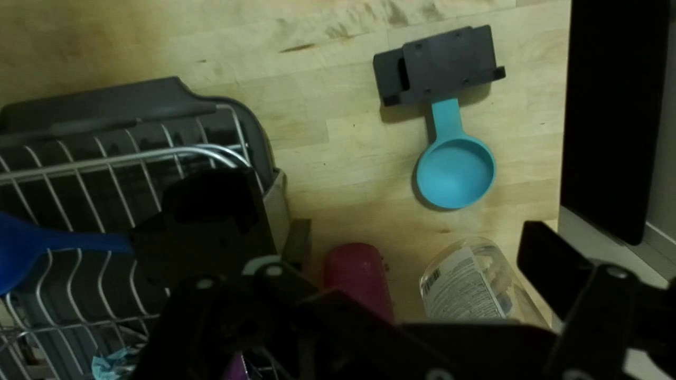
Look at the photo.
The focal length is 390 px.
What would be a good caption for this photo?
A robot's-eye view of a wooden counter with a wire dish rack, a light blue scoop with a black holder on its handle, and a clear labelled container.
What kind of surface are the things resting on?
A light wooden countertop
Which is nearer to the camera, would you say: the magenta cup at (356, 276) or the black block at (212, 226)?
the black block
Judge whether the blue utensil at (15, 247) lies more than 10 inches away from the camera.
yes
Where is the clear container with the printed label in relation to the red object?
The clear container is to the right of the red object.
